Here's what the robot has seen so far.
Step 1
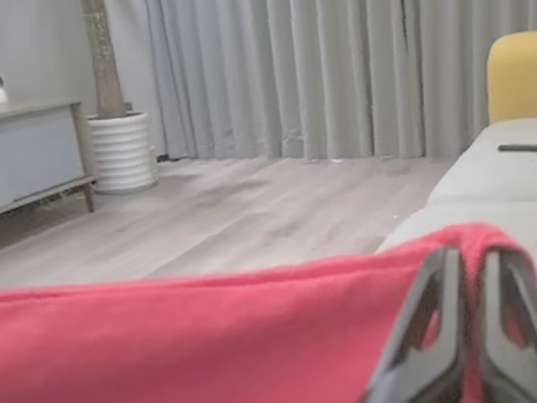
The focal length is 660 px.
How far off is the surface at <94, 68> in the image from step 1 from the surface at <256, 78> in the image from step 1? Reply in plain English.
About 0.84 meters apart.
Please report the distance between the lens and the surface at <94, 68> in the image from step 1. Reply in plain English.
Somewhere near 3.60 meters.
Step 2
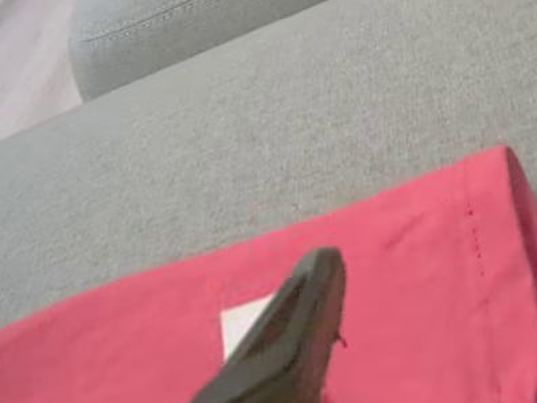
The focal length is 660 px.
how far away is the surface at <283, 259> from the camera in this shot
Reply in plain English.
Somewhere near 0.20 meters.
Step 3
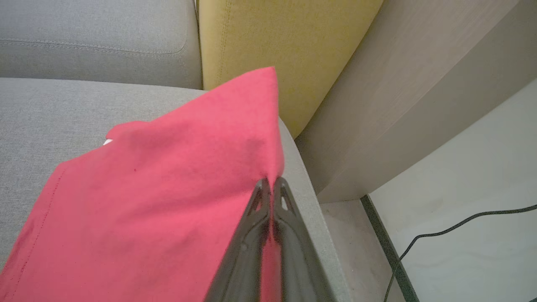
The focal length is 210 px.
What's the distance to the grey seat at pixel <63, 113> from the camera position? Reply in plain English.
It's 0.25 meters away.
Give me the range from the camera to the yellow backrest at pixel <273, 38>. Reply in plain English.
It's 0.36 meters away.
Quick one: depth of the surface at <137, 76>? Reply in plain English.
0.42 meters from the camera.
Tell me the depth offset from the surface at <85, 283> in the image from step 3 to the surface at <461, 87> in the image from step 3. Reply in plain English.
That's about 0.19 meters.
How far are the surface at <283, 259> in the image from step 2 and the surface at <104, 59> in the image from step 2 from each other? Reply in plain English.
Just about 0.45 meters.
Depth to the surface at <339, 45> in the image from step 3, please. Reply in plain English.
It's 0.39 meters away.
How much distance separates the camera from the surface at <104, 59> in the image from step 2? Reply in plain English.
0.60 meters.
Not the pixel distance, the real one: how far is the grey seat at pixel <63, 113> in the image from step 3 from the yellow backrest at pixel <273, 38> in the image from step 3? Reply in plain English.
Around 0.33 meters.
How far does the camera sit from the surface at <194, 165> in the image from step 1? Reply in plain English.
4.04 meters.
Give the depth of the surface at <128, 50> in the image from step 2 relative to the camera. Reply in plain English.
Depth: 0.59 meters.
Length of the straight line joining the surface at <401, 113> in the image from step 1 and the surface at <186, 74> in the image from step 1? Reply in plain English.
My estimate is 1.30 meters.
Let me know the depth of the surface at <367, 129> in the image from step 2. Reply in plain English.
Close to 0.24 meters.
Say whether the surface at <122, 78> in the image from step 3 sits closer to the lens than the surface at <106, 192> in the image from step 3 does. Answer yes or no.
no
